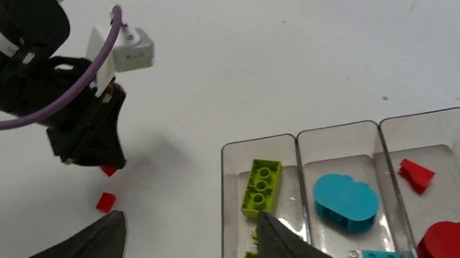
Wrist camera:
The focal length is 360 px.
Question: Consider two statements: the yellow-green plastic lego at <263, 188> is to the right of the small red lego at <416, 174>, and the yellow-green plastic lego at <263, 188> is to the left of the small red lego at <416, 174>. Which statement holds, the first claim or the second claim?
A) the first claim
B) the second claim
Answer: B

Question: Would nudging the camera leftward bring the small red lego at <416, 174> closer to the middle of the view?
A) no
B) yes
Answer: A

